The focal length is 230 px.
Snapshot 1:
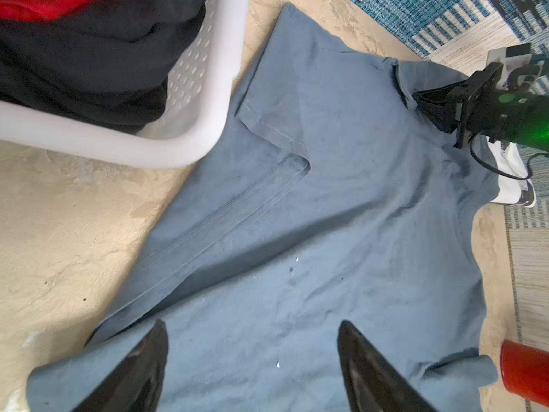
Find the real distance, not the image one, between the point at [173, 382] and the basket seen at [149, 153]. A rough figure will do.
182 millimetres.

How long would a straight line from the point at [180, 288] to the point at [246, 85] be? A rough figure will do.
211 millimetres.

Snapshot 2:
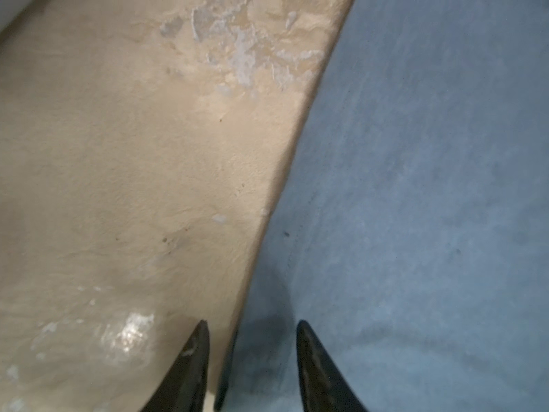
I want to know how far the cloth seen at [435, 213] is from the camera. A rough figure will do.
122 millimetres.

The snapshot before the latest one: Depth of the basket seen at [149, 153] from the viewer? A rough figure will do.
105 millimetres.

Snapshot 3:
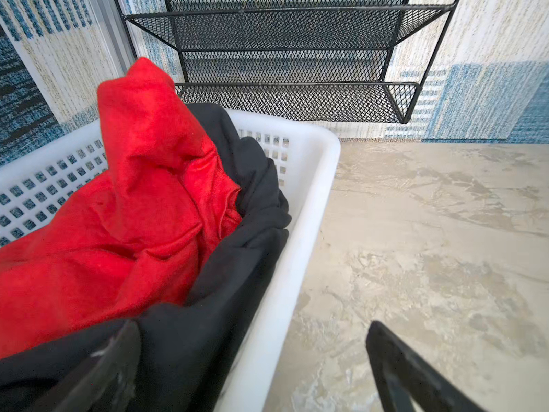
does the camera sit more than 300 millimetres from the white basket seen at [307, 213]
No.

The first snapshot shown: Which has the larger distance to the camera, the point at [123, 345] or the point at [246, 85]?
The point at [246, 85].

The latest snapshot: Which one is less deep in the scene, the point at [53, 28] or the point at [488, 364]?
The point at [488, 364].

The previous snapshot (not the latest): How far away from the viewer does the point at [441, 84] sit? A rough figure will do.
124 millimetres.

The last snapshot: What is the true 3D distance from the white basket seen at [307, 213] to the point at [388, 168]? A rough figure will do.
266 millimetres.

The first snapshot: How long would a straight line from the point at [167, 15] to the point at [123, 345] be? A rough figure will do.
211 millimetres.

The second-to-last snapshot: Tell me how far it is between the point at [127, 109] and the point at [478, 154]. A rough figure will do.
170 millimetres.

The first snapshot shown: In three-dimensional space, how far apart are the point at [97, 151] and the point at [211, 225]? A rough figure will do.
131 millimetres.

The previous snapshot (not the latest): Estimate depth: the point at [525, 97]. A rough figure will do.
137 millimetres.

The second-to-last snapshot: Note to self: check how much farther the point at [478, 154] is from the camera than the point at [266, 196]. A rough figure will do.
27 millimetres.

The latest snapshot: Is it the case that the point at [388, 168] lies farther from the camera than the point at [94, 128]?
Yes.

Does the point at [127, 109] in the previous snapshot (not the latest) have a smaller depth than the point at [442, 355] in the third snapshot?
Yes.

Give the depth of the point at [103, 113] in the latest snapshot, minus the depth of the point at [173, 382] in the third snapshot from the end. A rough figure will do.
-50 millimetres.

